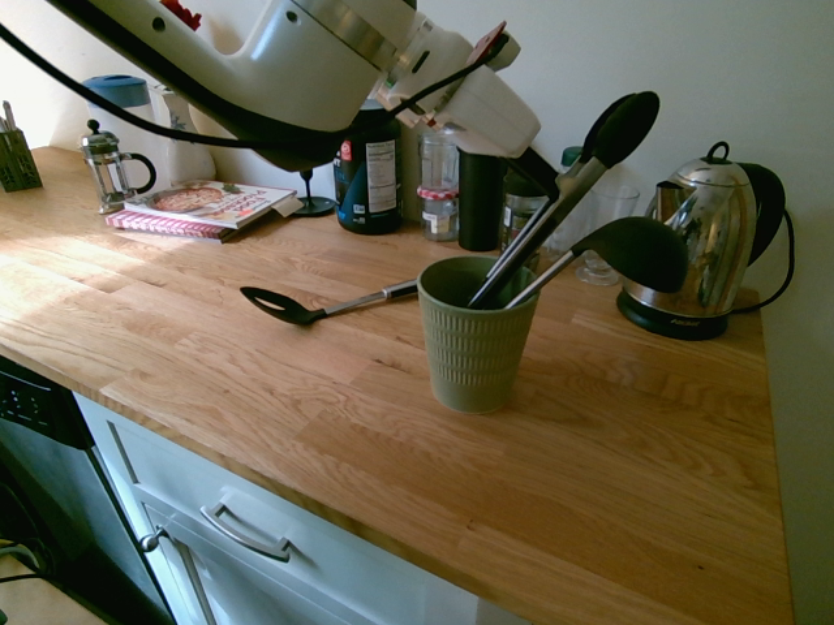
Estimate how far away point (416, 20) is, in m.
0.441
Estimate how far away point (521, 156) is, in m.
0.501
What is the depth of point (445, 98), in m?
0.419
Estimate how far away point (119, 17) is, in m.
0.295
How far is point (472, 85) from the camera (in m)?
0.406
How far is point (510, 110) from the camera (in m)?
0.409
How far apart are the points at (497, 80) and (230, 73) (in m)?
0.200
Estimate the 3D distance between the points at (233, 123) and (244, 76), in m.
0.033
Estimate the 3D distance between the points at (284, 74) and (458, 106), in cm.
13.6
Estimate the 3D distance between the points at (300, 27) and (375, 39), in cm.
5.2
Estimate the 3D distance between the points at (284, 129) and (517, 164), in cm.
23.6
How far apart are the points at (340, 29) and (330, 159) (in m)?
0.099
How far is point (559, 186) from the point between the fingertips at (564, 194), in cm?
1.7
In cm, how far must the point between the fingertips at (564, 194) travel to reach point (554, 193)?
1.8
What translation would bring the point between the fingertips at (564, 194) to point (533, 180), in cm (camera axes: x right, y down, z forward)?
-3.8, -0.9, -2.4
